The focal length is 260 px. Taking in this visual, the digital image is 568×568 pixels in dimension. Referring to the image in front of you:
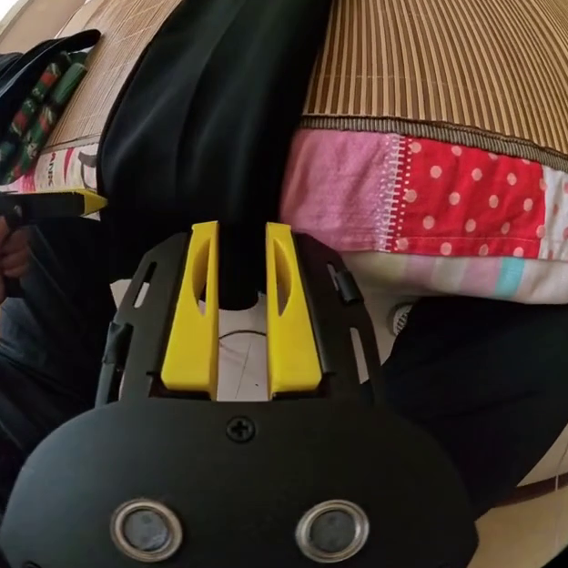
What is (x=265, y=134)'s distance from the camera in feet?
0.492

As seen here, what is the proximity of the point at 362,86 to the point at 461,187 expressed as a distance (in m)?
0.101

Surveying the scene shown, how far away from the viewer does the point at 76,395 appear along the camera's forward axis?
257mm

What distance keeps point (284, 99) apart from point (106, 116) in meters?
0.254

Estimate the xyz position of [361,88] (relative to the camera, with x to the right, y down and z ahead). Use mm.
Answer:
(64, -138, 151)

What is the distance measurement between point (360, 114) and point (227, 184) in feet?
0.353

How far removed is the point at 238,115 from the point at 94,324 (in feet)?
1.157

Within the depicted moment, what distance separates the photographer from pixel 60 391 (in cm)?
24.2

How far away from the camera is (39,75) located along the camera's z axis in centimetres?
22.6

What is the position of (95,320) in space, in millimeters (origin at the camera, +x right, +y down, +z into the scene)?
(-276, 68, 318)

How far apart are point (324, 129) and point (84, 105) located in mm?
393

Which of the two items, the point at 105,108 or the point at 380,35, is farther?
the point at 105,108

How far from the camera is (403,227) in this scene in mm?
156

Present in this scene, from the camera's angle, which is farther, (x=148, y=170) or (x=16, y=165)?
(x=16, y=165)

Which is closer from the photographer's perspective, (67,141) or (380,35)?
(380,35)

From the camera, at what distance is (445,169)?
0.461 feet

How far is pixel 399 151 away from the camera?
146 mm

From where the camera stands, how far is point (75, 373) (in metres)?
0.268

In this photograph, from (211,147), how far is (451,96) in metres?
0.183

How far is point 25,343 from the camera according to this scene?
239 millimetres

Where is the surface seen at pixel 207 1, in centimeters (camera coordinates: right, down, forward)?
(-7.3, -32.1, 16.7)
